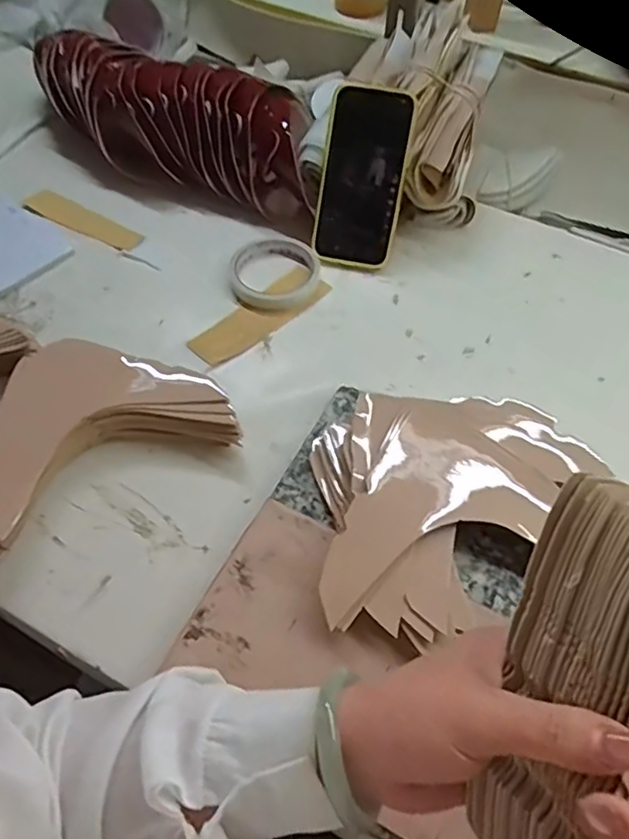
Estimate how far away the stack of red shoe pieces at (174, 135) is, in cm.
68.3
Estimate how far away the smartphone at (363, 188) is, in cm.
61.0
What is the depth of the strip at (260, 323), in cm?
59.3
